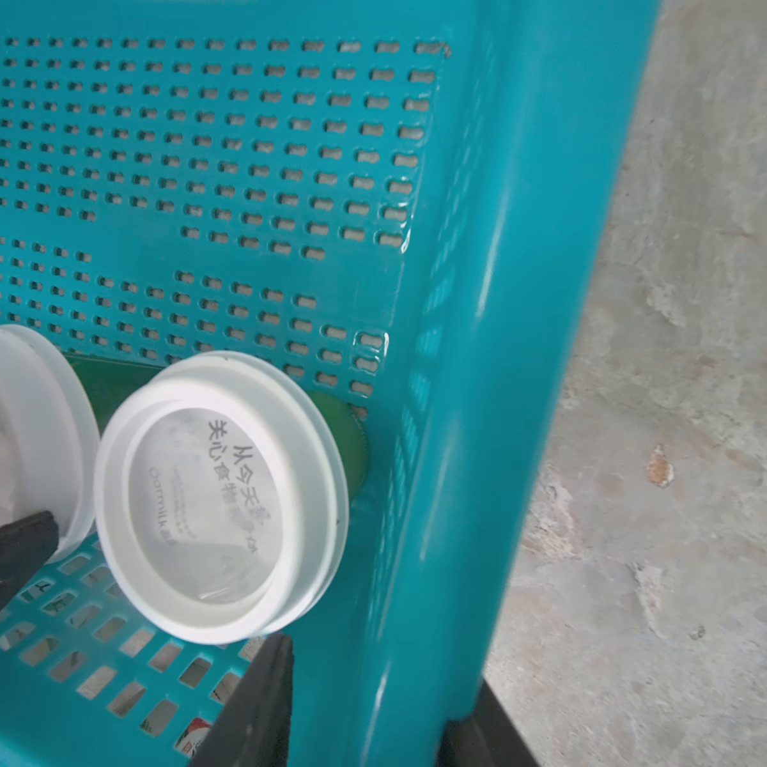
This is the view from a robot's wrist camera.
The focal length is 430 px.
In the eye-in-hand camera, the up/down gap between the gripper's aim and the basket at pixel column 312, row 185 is 3.3 inches up.
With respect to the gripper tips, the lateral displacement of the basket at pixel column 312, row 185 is 0.9 inches to the left.
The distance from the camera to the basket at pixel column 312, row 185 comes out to 7.1 inches.
